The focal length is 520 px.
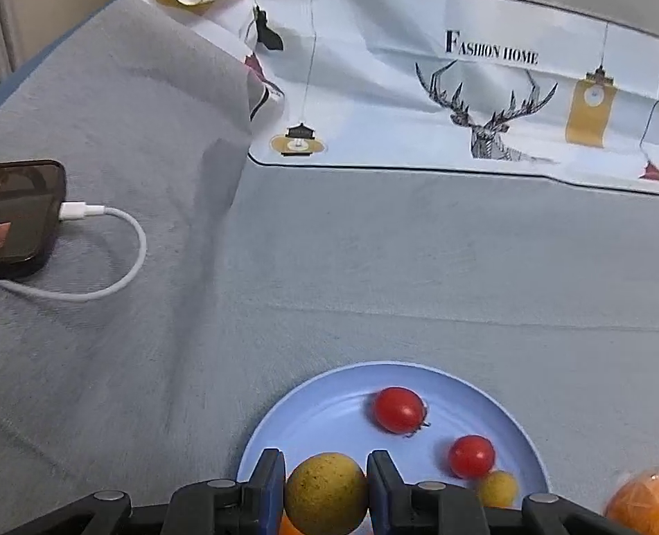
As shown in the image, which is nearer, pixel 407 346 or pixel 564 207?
pixel 407 346

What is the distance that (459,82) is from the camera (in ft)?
2.034

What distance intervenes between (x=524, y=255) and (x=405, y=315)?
156mm

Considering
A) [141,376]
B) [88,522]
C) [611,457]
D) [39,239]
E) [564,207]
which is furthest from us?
[564,207]

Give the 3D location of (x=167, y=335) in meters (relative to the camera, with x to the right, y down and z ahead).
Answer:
(-0.101, 0.041, 0.310)

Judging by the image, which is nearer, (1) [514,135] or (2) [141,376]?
(2) [141,376]

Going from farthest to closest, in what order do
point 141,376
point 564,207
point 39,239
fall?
point 564,207
point 141,376
point 39,239

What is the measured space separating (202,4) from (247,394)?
363 millimetres

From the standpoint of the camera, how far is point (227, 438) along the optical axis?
310 millimetres

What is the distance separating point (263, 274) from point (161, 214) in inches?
5.09

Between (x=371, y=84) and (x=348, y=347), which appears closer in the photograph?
(x=348, y=347)

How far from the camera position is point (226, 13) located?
49.3cm

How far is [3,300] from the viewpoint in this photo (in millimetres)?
203

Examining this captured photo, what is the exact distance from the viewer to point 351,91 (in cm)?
62.5

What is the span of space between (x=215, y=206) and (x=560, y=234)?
35.5 cm

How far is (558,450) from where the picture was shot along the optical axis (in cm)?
34.2

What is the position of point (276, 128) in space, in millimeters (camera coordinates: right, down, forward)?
(-63, -169, 604)

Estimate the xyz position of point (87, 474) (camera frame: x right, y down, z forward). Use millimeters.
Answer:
(-116, 95, 212)

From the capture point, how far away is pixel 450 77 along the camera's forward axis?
617 mm

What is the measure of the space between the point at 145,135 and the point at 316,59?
12.74 inches

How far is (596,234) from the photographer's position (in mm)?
521

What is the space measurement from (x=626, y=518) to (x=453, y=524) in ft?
0.357

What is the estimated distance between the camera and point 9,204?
22.3cm
